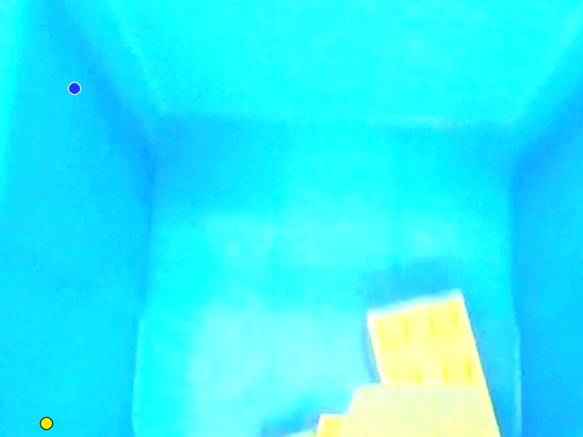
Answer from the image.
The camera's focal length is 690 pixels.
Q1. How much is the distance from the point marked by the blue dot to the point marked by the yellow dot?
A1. approximately 7.8 cm

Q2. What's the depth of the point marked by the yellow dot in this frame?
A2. approximately 16.1 cm

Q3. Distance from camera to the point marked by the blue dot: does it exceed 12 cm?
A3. yes

